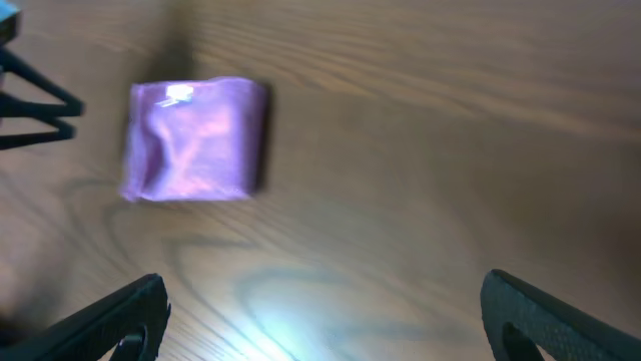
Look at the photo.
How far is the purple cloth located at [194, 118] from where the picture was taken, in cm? Approximately 33.9 centimeters
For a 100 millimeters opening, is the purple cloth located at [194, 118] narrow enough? No
